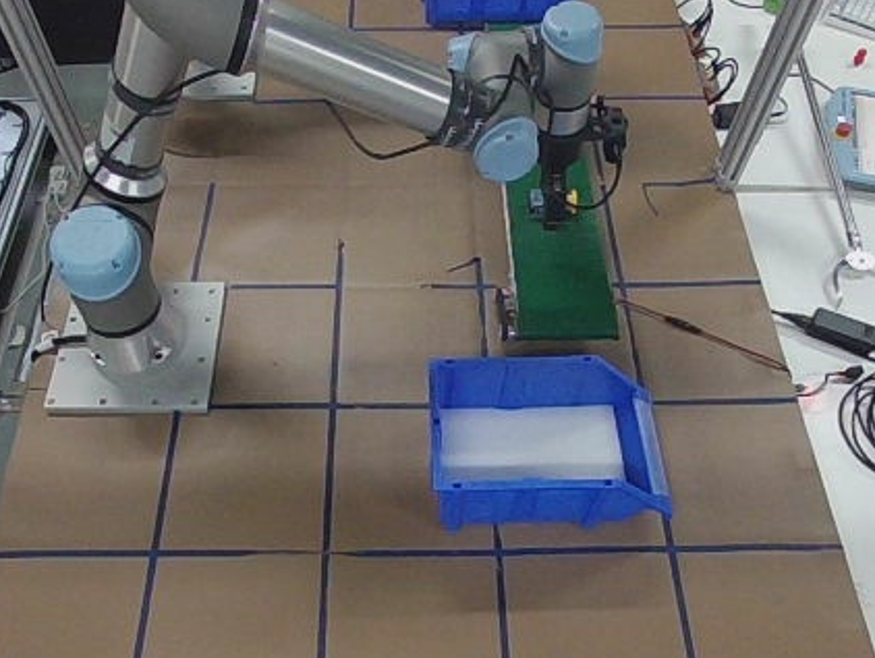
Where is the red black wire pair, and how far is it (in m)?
(687, 329), 1.246 m
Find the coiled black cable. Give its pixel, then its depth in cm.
(867, 416), 124.5 cm
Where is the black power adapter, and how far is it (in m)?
(834, 324), 1.327 m
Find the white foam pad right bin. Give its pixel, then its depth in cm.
(480, 443), 111.4 cm
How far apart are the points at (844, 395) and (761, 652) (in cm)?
52.2
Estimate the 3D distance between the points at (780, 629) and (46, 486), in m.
1.037
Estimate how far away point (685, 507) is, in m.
1.085
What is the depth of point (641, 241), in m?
1.345
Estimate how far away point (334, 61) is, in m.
0.801
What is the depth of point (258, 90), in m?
1.547
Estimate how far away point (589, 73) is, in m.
0.969
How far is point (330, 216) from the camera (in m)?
1.382
